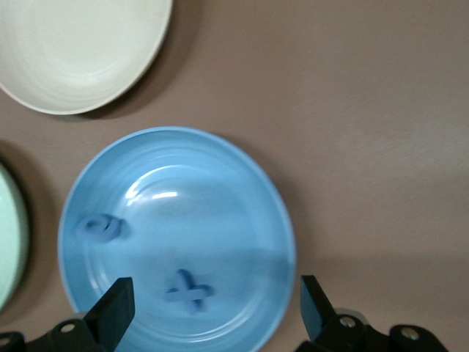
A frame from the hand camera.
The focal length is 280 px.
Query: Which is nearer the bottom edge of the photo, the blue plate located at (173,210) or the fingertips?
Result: The fingertips are closer to the bottom edge than the blue plate located at (173,210).
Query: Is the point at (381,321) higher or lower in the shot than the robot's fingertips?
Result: In the shot, the point at (381,321) appears lower than the robot's fingertips.
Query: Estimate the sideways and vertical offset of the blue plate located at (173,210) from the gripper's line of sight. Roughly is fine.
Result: 4 centimetres to the left and 2 centimetres up in the end effector's frame.
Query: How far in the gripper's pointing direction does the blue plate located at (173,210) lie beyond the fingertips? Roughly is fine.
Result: 9 centimetres from the fingertips.
